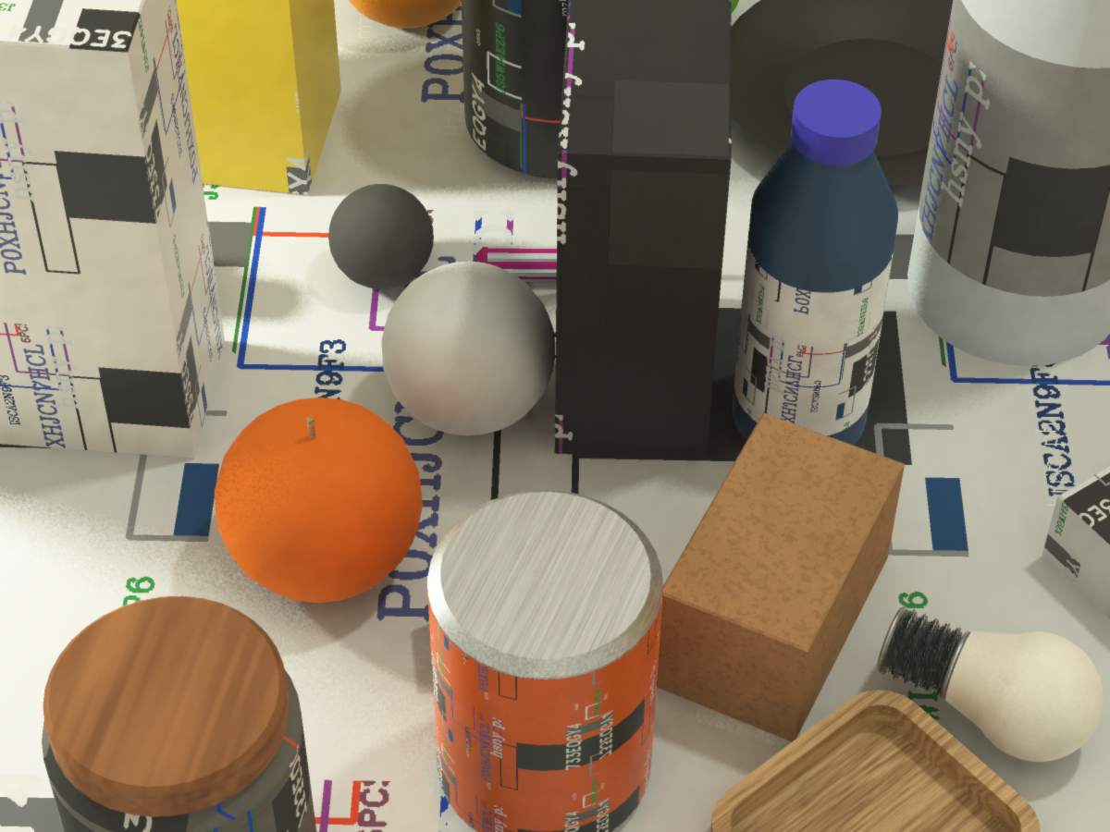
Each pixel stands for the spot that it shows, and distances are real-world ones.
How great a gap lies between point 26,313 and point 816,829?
33.7 cm

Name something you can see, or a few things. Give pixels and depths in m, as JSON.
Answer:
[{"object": "jar", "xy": [175, 725], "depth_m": 0.697}, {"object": "can", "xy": [545, 663], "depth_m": 0.724}]

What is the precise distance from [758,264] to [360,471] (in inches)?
6.36

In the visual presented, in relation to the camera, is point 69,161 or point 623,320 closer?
point 69,161

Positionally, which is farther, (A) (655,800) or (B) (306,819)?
(A) (655,800)

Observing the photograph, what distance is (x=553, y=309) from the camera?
0.974 meters

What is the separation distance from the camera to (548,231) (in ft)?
3.293

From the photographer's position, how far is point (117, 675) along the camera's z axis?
70.8 cm

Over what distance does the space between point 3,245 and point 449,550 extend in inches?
8.28

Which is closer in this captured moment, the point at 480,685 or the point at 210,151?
the point at 480,685

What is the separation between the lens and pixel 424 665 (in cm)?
85.6

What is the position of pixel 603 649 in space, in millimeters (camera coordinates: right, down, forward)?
(15, 71, 727)

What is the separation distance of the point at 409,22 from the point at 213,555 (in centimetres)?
29.8

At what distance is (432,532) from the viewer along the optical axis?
2.941 ft

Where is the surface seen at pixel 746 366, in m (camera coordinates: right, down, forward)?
(0.072, -0.019, 0.901)

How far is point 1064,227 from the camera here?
897mm

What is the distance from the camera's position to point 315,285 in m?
0.982

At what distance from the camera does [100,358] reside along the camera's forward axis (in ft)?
2.886
